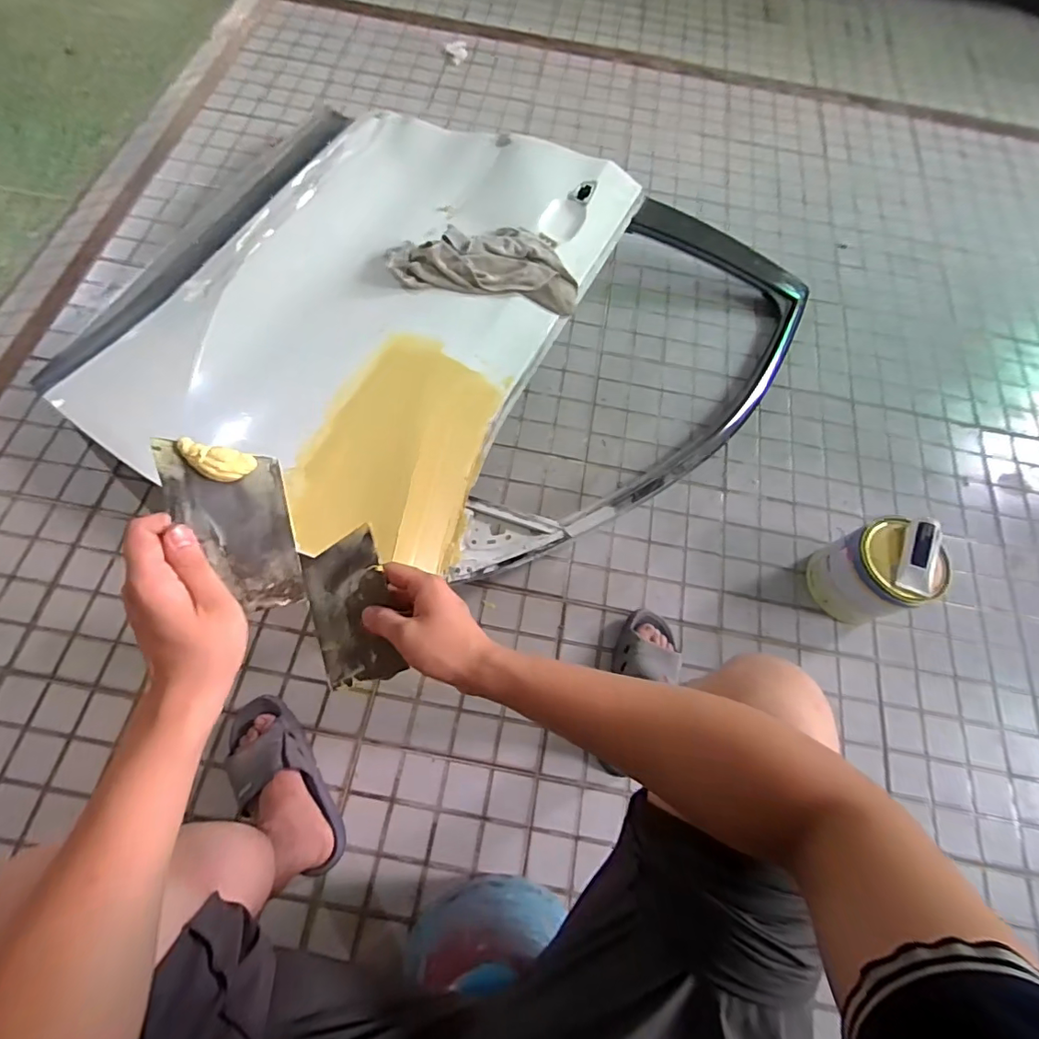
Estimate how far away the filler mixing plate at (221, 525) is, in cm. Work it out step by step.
Edges: (152, 440), (301, 599)
True size ≈ 15.9 cm
Size in pixels = √((301 − 152)² + (599 − 440)²) = 218 px
Focal length ≈ 520 px
Depth = focal length × true size / size in pixels = 520 × 15.9 / 218 = 37.9 cm
